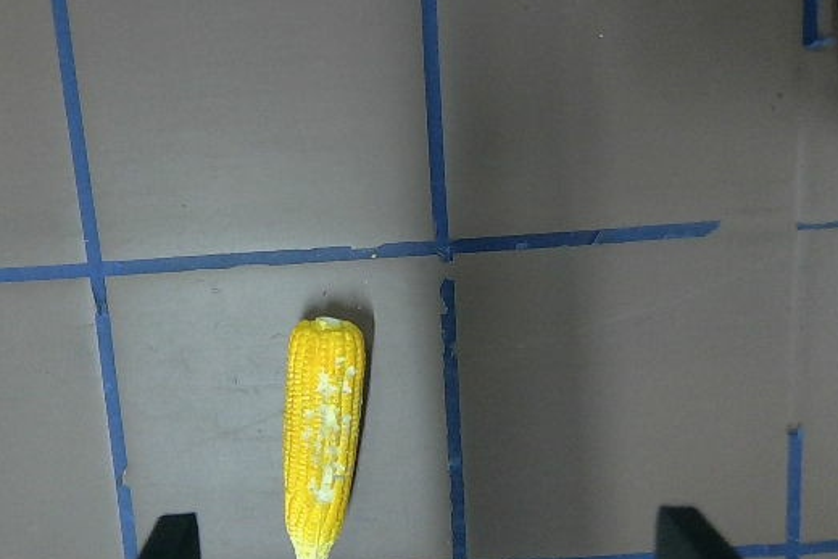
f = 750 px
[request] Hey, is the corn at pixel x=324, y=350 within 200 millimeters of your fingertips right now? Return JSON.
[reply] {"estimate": false}
